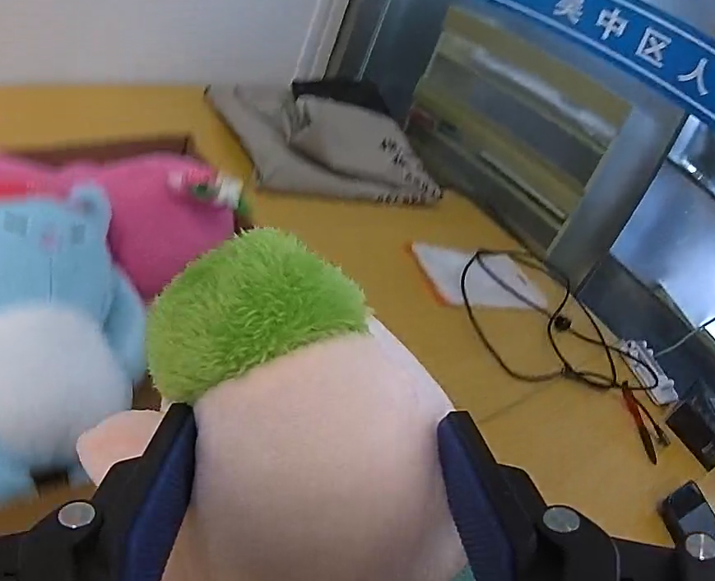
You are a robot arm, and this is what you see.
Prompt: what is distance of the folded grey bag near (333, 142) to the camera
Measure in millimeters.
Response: It's 730 mm away.

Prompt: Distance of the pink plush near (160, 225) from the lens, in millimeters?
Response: Its depth is about 356 mm.

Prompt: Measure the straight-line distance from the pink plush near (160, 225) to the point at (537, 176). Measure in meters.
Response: roughly 0.636 m

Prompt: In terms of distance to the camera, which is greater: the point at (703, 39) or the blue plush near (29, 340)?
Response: That would be the point at (703, 39).

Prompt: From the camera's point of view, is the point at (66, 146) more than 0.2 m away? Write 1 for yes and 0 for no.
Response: 1

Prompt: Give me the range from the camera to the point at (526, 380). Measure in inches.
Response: Estimated at 20.8 in.

